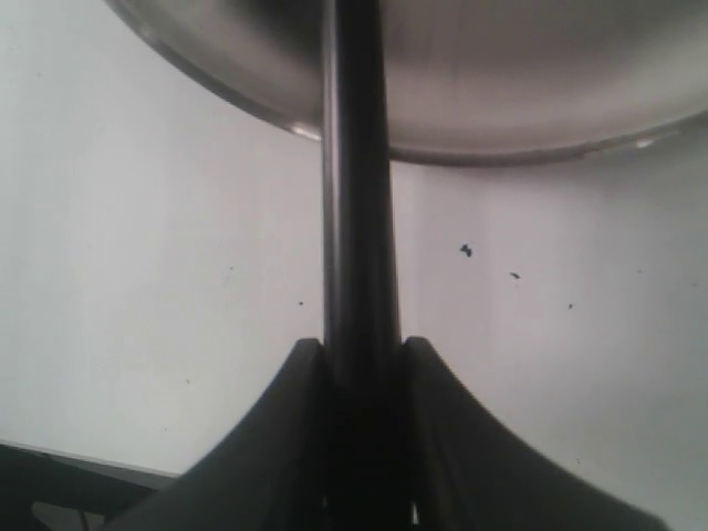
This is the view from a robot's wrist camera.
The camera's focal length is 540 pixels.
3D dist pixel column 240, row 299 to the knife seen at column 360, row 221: 0.069 metres
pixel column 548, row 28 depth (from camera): 0.141 metres
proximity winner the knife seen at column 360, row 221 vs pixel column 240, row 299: the knife seen at column 360, row 221
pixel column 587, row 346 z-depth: 0.147 metres
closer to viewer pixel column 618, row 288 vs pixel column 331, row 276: pixel column 331, row 276
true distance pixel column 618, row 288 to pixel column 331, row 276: 0.084 metres
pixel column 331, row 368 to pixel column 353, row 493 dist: 0.021 metres
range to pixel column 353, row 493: 0.095 metres
